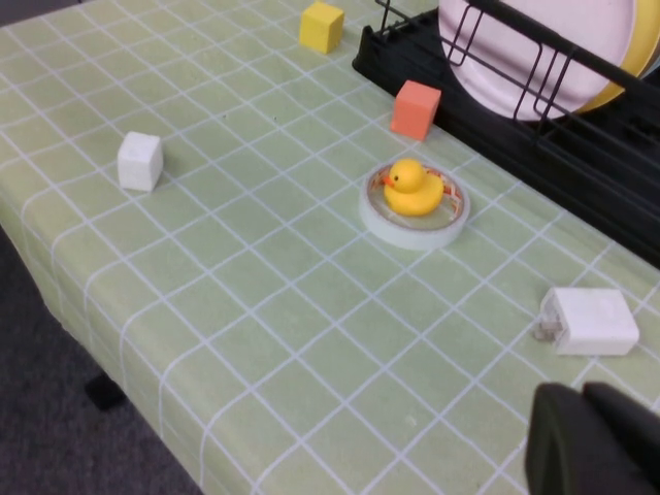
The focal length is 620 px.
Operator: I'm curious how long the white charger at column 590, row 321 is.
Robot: 6.8 centimetres
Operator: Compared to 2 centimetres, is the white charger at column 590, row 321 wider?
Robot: yep
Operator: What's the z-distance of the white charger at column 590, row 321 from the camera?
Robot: 44.2 centimetres
